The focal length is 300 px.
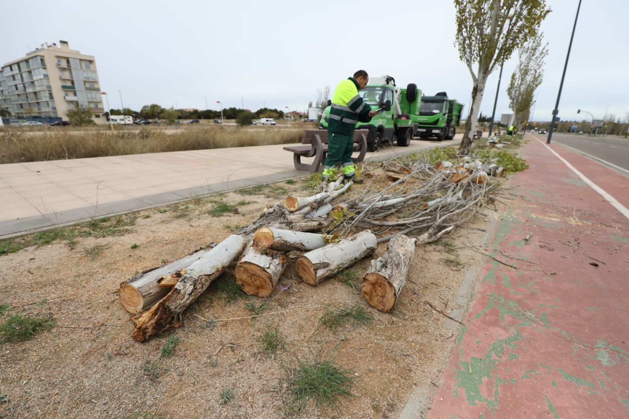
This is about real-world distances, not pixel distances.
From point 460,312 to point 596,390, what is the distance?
90 cm

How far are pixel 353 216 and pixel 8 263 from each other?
3665mm

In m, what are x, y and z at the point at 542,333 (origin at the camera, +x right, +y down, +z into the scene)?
(1.75, 0.95, 2.32)

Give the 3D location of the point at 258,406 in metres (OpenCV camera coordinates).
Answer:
(-0.31, 1.10, 1.69)

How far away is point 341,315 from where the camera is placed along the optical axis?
2.41 meters

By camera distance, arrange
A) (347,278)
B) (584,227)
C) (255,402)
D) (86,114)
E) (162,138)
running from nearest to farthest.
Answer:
(255,402), (347,278), (584,227), (162,138), (86,114)

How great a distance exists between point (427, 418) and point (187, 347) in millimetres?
1559

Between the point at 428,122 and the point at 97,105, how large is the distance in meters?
77.8

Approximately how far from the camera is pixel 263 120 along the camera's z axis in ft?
172

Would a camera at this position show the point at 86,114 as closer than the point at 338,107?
No

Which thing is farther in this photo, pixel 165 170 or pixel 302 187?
pixel 165 170

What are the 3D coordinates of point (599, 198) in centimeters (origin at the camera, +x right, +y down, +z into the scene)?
(595, -23, 632)

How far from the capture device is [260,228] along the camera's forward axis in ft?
8.63

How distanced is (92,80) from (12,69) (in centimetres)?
2401

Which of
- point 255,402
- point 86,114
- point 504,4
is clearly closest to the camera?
point 255,402

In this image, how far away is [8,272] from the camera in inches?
110

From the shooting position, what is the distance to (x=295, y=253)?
297 cm

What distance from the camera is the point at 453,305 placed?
2660mm

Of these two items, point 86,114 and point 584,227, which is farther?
point 86,114

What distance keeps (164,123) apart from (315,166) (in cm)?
5546

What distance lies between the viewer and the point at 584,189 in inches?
283

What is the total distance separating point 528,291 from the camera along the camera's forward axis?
288cm

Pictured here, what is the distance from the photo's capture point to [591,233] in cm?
433
